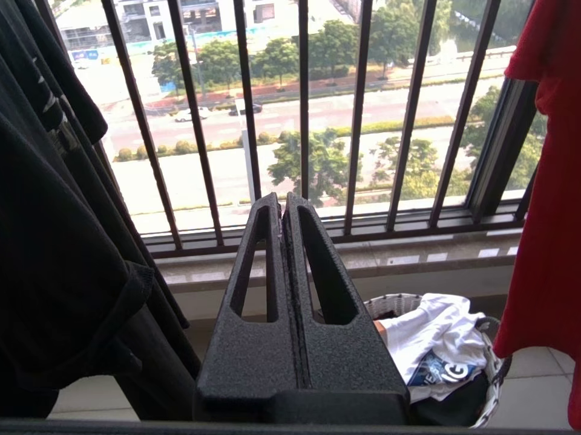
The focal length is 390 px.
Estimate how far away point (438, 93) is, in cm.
95.9
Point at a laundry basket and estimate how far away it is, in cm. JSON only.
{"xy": [403, 302], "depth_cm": 101.7}
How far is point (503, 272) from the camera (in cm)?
119.7
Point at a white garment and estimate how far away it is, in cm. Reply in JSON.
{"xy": [435, 343], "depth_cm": 90.4}
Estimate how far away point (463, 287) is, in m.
1.25
